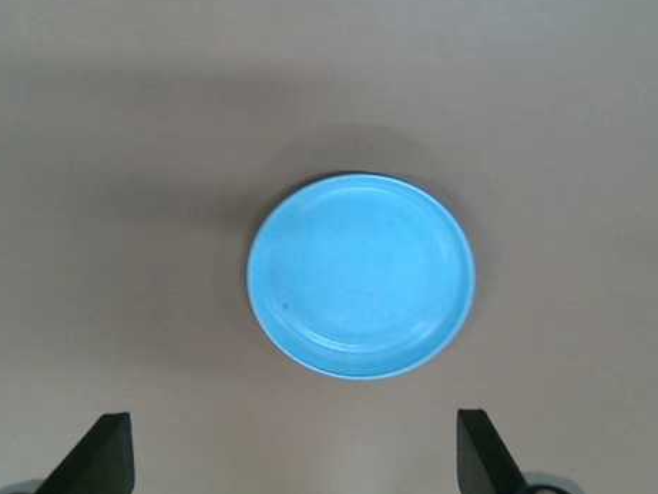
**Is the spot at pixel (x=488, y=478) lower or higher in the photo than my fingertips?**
lower

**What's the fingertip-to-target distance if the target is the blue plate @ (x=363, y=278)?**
0.343 metres

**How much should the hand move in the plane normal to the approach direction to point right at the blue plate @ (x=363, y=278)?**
right: 0.044 metres and down: 0.033 metres

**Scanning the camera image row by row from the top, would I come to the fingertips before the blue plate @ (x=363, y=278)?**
no

